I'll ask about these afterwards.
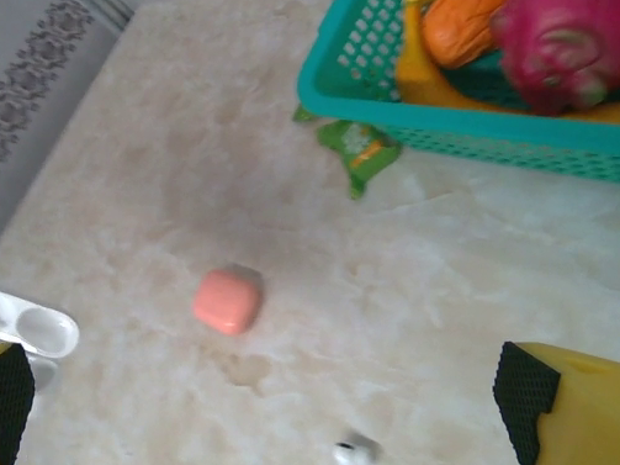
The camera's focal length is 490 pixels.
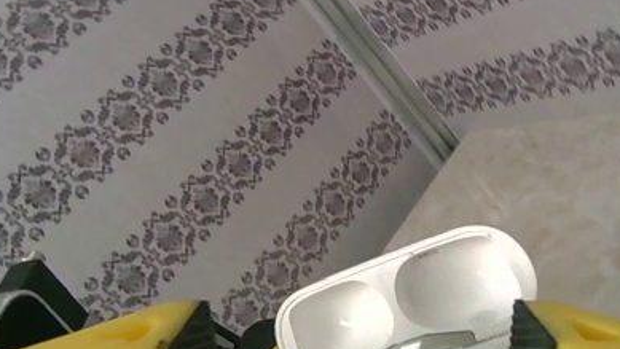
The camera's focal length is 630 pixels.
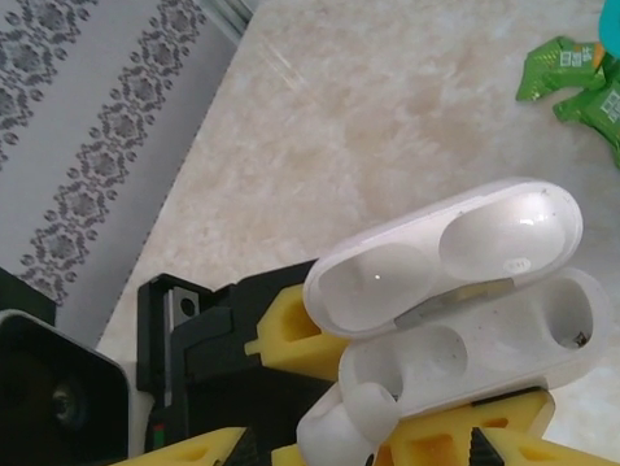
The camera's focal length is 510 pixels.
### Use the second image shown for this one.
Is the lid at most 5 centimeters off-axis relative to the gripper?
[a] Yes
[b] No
[a] Yes

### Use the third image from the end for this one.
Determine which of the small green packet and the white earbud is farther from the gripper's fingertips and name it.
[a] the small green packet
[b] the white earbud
[a] the small green packet

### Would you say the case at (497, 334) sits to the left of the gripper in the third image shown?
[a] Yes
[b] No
[b] No

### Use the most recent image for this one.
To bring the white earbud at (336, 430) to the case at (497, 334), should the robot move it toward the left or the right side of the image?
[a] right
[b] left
[a] right

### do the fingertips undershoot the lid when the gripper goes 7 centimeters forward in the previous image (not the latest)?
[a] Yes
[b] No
[b] No

